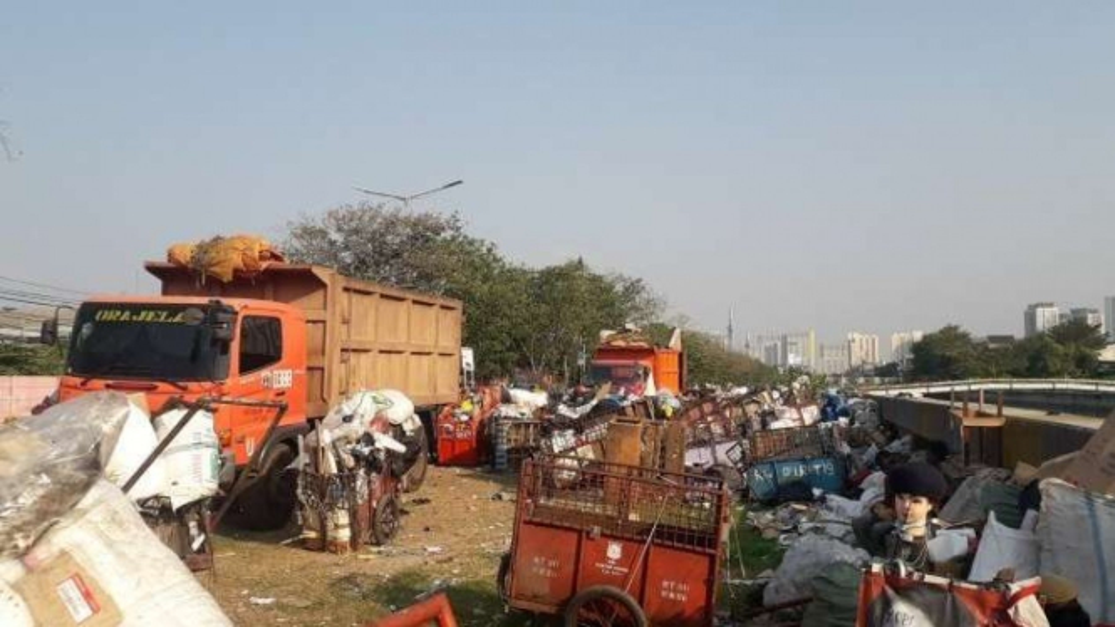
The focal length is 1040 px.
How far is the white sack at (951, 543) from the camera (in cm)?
521.5
